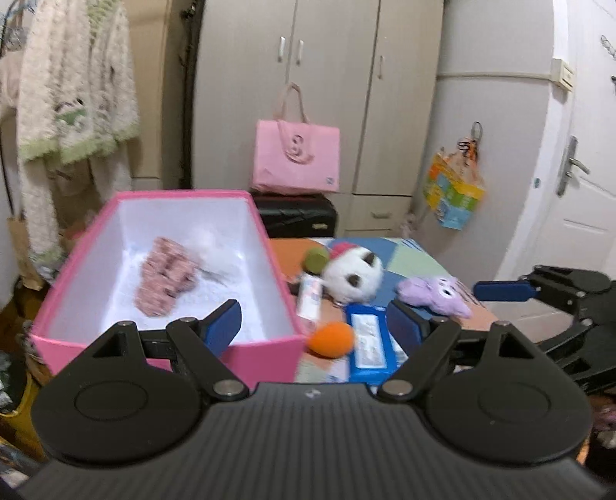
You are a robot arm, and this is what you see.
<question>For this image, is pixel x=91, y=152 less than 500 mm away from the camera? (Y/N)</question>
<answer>N</answer>
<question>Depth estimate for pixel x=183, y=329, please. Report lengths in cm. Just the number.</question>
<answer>9</answer>
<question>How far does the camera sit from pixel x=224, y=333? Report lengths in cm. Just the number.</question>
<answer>12</answer>
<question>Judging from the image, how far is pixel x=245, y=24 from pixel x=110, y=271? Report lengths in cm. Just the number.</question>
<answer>99</answer>
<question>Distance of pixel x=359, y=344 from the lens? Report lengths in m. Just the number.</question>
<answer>0.31</answer>
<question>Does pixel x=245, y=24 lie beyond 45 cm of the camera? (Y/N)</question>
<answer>Y</answer>
